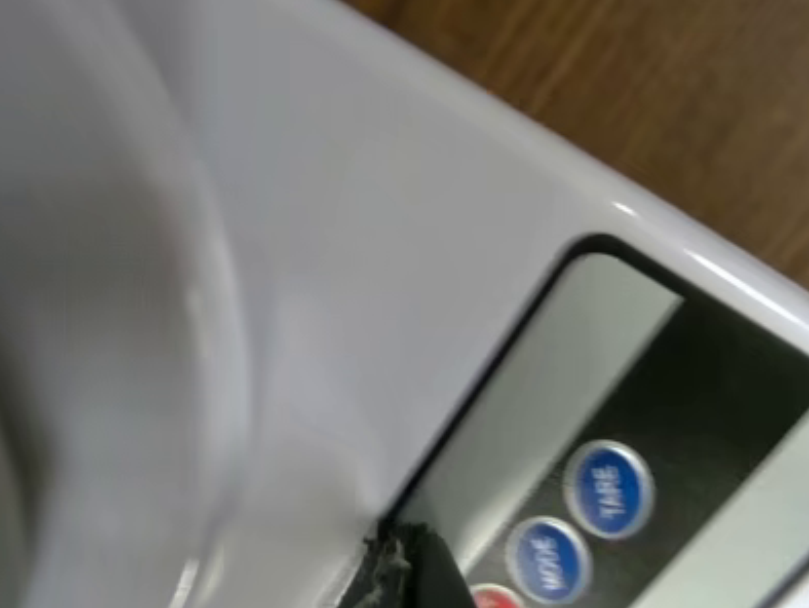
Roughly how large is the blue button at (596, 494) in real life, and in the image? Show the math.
Real size ≈ 1.1 cm
Opposite edges: (569, 508), (645, 471)
Size in pixels = √((645 - 569)² + (508 - 471)²) = 85 px
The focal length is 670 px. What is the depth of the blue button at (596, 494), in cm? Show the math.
Depth = focal length · real size / size in pixels = 670 · 1.1 / 85 = 8.7 cm
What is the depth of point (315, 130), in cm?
7.8
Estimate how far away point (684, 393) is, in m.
0.085
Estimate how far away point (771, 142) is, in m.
0.092
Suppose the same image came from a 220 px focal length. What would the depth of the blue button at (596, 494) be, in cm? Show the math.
Depth = focal length · real size / size in pixels = 220 · 1.1 / 85 = 2.8 cm
